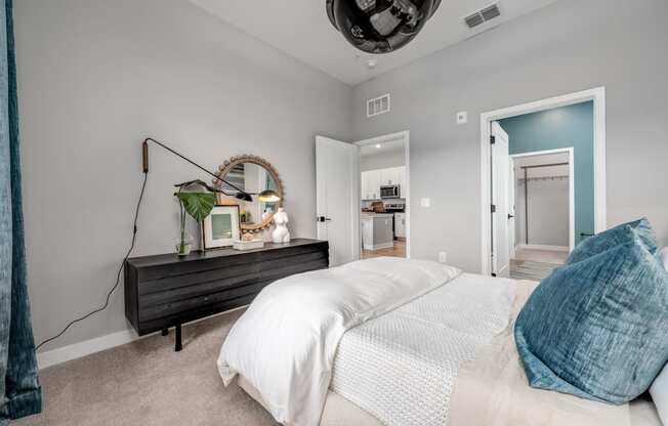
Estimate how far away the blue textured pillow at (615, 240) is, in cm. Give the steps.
Opposite edges: (566, 258), (657, 247)
Real size: about 39.2 cm
Apparent size = sqrt((657 - 566)^2 + (258 - 247)^2) = 92 px
Focal length: about 280 px
Depth = focal length * real size / apparent size = 280 * 39.2 / 92 = 119.3 cm
